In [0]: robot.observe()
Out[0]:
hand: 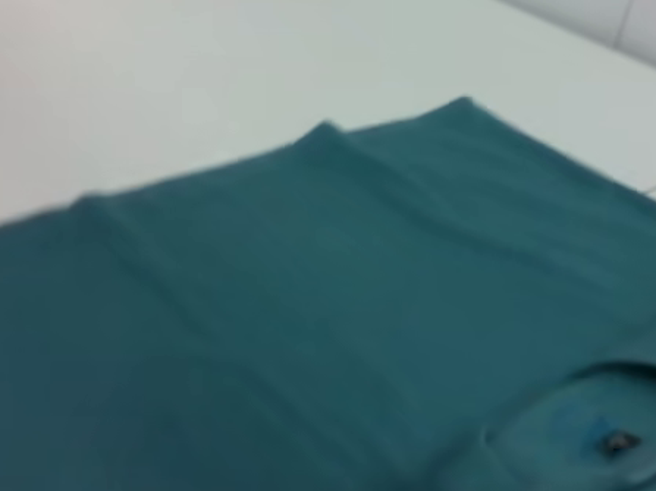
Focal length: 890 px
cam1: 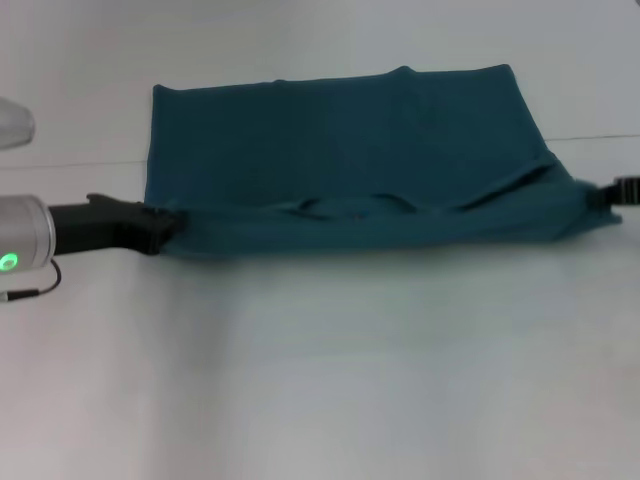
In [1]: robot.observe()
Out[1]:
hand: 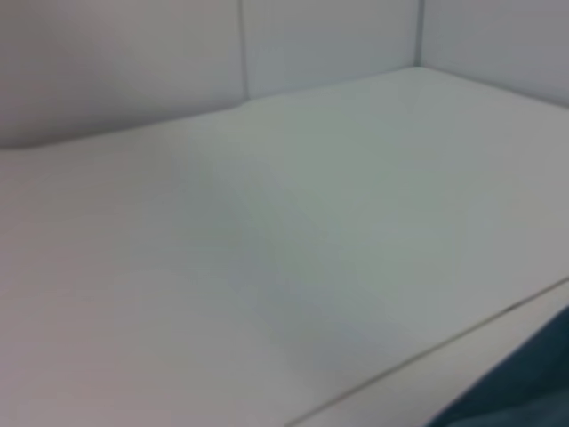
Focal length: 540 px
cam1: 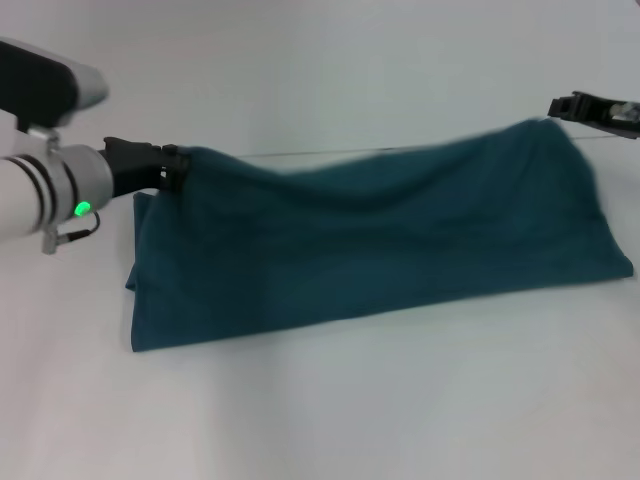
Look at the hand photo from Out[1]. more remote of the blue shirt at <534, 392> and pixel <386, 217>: pixel <386, 217>
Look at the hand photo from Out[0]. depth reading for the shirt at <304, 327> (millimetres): 448
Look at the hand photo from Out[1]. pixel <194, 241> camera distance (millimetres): 523
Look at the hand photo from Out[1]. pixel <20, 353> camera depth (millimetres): 398
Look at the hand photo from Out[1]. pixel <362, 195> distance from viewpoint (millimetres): 597
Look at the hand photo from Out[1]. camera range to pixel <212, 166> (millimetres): 672
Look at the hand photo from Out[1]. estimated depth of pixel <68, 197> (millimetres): 611
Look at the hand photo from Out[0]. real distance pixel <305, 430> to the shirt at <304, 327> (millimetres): 71
